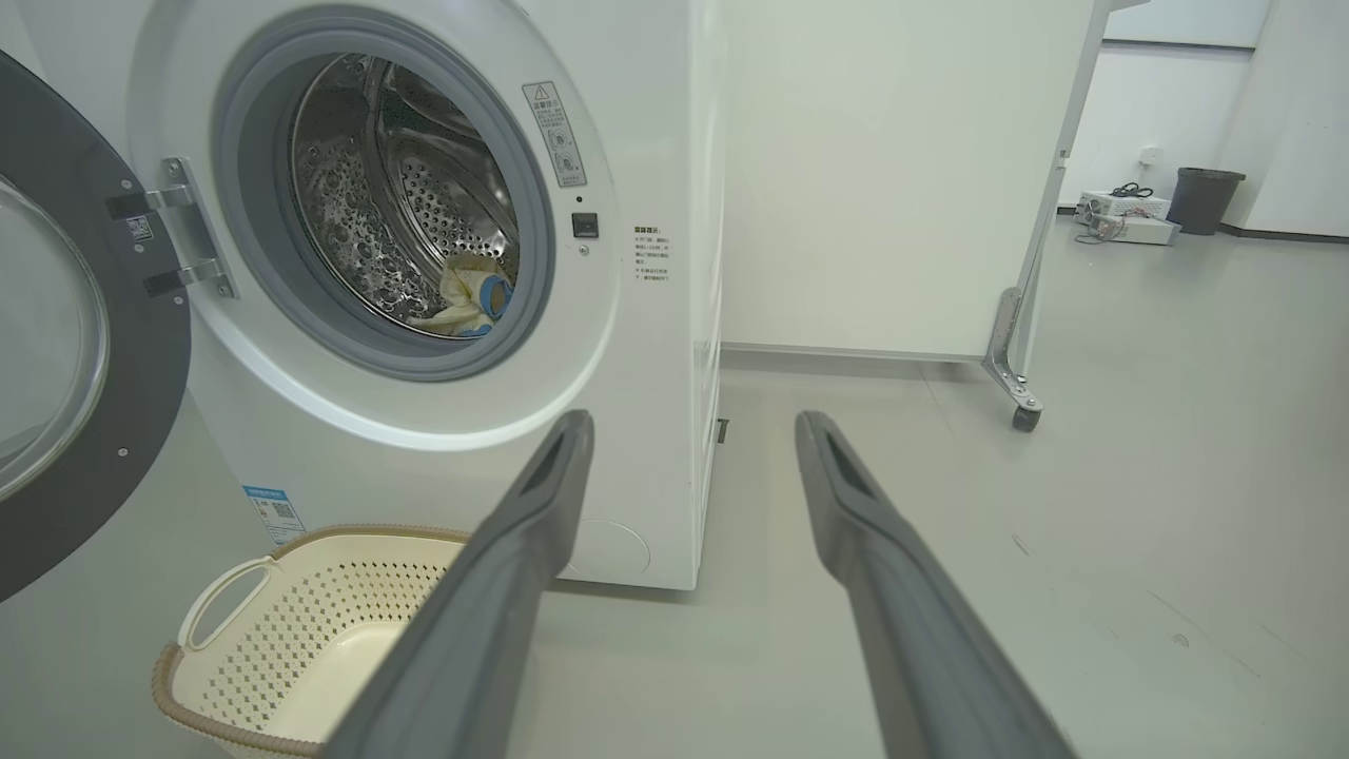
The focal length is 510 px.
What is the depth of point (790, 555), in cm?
72.5
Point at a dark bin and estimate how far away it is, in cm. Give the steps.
Pixel: (1206, 188)
Endpoints: (1174, 193), (1227, 206)
Size in pixels = √((1227 − 1174)² + (206 − 193)²) = 55 px
Actual size ≈ 28.6 cm
Distance from the camera = focal length × actual size ÷ size in pixels = 510 × 28.6 ÷ 55 = 265.2 cm
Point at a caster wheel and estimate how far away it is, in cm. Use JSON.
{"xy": [1028, 417], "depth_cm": 96.2}
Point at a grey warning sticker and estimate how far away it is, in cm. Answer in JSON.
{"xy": [545, 103], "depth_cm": 39.3}
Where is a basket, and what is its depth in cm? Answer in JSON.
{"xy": [259, 686], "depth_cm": 49.8}
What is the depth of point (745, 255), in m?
1.047
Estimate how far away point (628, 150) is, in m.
0.386
